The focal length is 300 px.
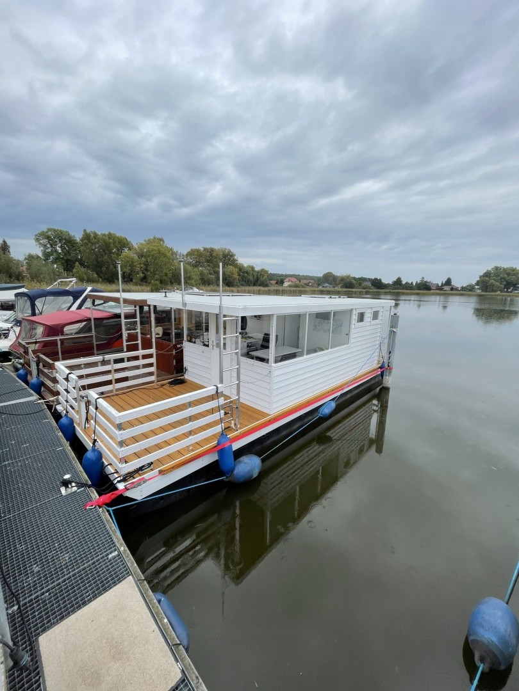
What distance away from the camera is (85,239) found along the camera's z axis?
43781 millimetres

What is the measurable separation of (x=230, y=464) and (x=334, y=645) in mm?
2618

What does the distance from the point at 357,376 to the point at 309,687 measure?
7424mm

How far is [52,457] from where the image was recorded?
473 cm

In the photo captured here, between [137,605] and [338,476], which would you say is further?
[338,476]

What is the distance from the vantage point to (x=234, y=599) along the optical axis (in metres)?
3.78

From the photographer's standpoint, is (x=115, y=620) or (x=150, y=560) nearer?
(x=115, y=620)

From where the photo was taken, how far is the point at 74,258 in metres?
49.3

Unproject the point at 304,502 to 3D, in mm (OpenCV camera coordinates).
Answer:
(821, 2901, 5539)

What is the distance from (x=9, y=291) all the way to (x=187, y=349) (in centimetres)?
1897

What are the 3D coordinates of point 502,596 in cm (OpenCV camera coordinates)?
(315, 327, 390)

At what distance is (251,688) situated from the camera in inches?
115

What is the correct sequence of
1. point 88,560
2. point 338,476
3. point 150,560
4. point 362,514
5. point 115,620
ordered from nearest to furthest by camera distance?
point 115,620 → point 88,560 → point 150,560 → point 362,514 → point 338,476

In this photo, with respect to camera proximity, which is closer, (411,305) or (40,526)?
(40,526)

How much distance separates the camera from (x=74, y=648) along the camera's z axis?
2.29 metres

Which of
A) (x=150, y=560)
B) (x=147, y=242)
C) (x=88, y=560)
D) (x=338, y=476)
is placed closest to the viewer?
(x=88, y=560)

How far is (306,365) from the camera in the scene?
7.08 m

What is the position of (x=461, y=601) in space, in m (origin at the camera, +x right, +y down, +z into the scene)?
(2.55, 3.25, 3.80)

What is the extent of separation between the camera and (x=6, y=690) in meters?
1.96

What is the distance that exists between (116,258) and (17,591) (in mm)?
48490

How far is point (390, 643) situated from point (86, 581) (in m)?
3.31

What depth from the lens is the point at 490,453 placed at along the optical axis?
7355 millimetres

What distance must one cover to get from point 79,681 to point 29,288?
105ft
